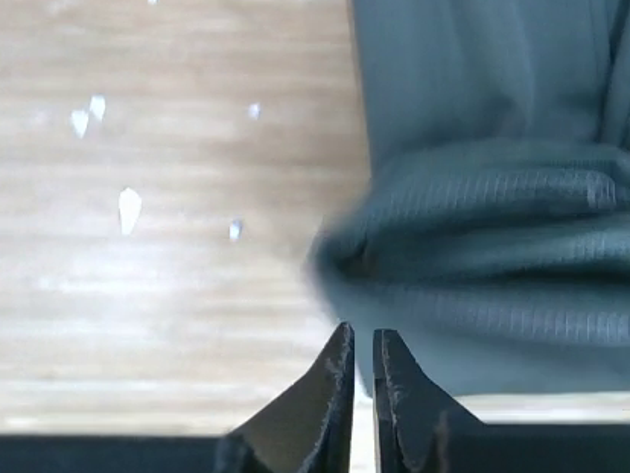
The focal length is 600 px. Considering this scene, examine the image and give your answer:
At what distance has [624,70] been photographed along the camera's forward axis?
0.238 meters

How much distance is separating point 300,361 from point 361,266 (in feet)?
0.206

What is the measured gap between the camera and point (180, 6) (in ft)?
0.839

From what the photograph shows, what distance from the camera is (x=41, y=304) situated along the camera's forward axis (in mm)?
285

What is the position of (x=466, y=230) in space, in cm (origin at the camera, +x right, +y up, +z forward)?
(6.4, 0.3, 24.8)

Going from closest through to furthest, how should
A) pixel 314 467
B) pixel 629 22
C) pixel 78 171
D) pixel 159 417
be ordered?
pixel 314 467
pixel 629 22
pixel 78 171
pixel 159 417

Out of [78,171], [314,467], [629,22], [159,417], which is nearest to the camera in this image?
[314,467]

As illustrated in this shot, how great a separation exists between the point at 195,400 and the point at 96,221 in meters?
0.096

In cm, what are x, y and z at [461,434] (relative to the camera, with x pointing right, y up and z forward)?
(0.9, -1.2, 3.5)

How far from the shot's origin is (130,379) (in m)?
0.291

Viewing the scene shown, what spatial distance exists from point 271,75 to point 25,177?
0.379 feet

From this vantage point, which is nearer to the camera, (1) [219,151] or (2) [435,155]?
(2) [435,155]

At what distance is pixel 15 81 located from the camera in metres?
0.265

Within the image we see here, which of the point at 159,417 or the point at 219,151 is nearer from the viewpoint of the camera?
the point at 219,151

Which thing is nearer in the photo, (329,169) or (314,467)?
(314,467)

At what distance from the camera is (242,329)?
11.17 inches

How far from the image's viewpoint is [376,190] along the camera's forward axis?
257 millimetres

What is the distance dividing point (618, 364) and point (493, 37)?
15.4 cm

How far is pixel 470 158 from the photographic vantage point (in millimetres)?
241

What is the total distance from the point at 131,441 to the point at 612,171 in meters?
0.246

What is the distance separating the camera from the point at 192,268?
0.279 m

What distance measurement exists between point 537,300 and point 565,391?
0.213 ft

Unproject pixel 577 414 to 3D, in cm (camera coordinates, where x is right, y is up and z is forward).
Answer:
(13.2, -9.0, 28.4)
